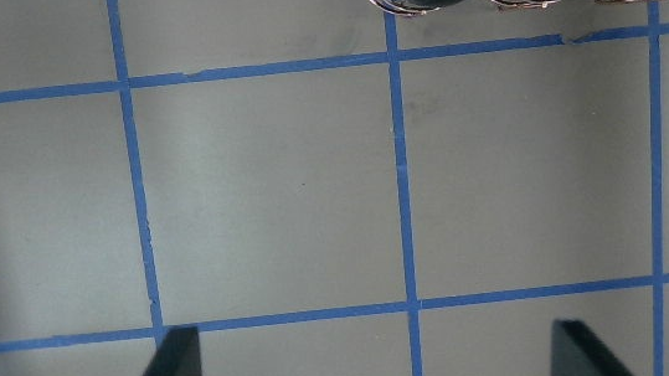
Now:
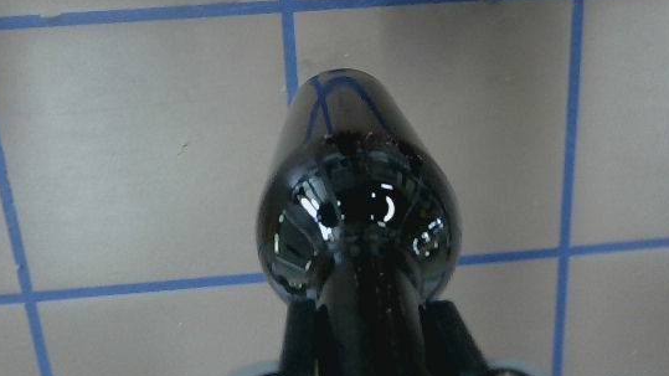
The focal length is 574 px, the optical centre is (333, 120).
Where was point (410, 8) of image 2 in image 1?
[502, 53]
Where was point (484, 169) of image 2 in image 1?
[578, 199]
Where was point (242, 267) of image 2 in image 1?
[353, 299]
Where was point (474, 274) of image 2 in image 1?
[574, 304]
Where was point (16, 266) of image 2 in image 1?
[150, 301]
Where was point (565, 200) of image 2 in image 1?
[656, 227]
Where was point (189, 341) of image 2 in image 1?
[304, 374]
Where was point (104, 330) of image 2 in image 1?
[226, 363]
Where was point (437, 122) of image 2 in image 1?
[531, 155]
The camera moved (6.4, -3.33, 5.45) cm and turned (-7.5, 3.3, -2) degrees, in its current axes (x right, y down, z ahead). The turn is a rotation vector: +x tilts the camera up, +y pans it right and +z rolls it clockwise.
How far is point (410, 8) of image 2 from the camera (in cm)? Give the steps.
In image 1: (502, 53)
Lens distortion: small
Corrected for the turn = (502, 53) rotated by (7.5, -3.3, 2) degrees = (474, -18)
Parallax in x = 474 − 410 = 64 px
Pixels from centre = 474 − 333 = 141 px
Depth = (focal length × move right − pixels from centre × move ahead) / parallax = (574 × 6.4 − 141 × 5.45) / 64 = (3673.6 − 768.45) / 64 = 2905.15 / 64 = 45.4 cm
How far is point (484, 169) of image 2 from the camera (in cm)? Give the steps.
In image 1: (578, 199)
Lens distortion: small
Corrected for the turn = (578, 199) rotated by (7.5, -3.3, 2) degrees = (536, 130)
Parallax in x = 536 − 484 = 52 px
Pixels from centre = 536 − 333 = 203 px
Depth = (focal length × move right − pixels from centre × move ahead) / parallax = (574 × 6.4 − 203 × 5.45) / 52 = (3673.6 − 1106.35) / 52 = 2567.25 / 52 = 49.4 cm
